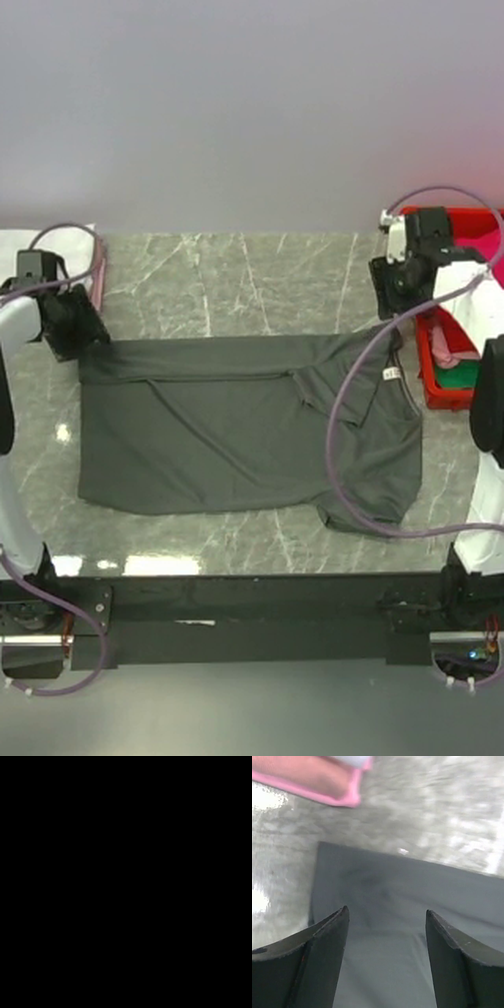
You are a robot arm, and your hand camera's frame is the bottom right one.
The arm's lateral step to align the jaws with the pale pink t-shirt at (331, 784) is 0.039 metres left.
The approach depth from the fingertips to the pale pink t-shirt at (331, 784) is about 0.066 metres.
